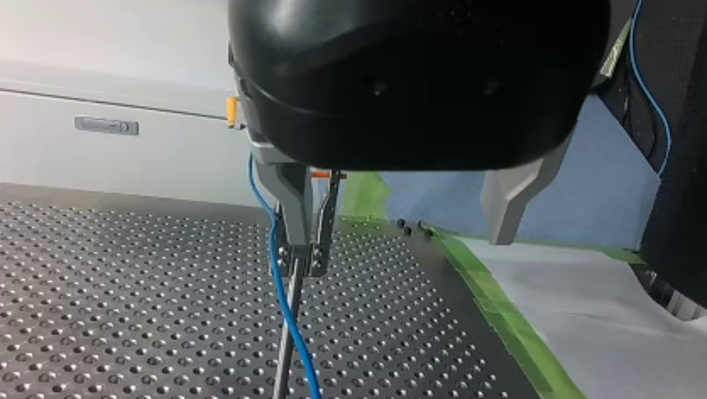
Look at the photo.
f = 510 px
The point at <53, 198> sits deeper in the scene than the point at <131, 252>, by 4 in.
